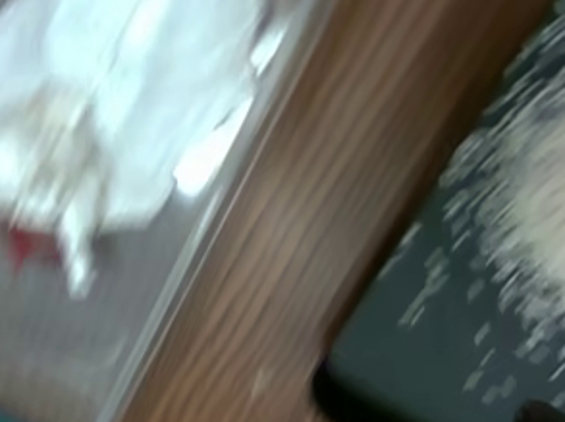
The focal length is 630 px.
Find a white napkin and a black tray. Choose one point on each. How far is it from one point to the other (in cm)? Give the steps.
White napkin: pixel (103, 72), depth ~ 34.5 cm
Black tray: pixel (398, 369), depth ~ 35.7 cm
Gap across the image ~ 23.6 cm
Depth gap = 35.7 - 34.5 = 1.2 cm
Straight-line distance = sqrt(gap across the image**2 + depth gap**2) = sqrt(23.6**2 + 1.2**2) = 23.6 cm
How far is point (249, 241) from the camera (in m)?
0.365
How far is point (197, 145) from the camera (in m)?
0.344
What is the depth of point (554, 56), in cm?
30.9
